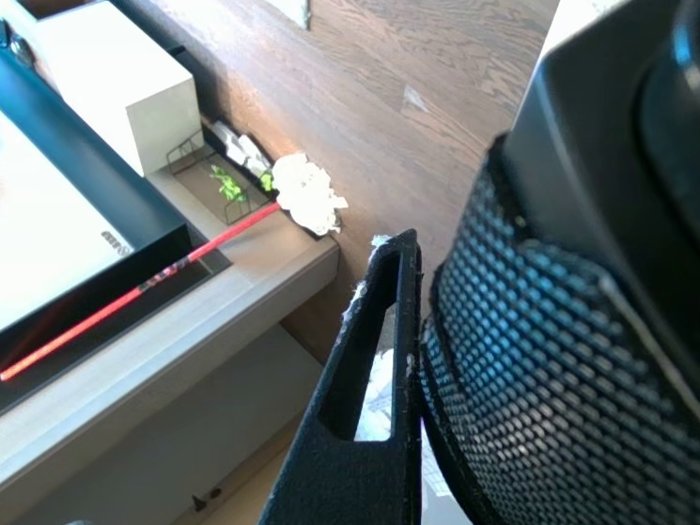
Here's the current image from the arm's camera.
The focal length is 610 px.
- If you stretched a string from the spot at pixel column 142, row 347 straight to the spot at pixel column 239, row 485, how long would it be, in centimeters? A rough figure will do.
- Approximately 113 centimeters.
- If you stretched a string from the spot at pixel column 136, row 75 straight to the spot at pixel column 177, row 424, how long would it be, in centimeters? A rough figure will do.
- Approximately 148 centimeters.
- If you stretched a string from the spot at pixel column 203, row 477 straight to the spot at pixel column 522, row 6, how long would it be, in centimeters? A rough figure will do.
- Approximately 250 centimeters.
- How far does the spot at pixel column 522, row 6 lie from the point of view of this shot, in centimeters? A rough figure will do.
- Approximately 134 centimeters.
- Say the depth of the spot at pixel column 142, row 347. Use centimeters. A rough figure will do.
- Approximately 225 centimeters.
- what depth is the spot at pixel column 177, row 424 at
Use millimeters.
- Approximately 2776 millimeters.
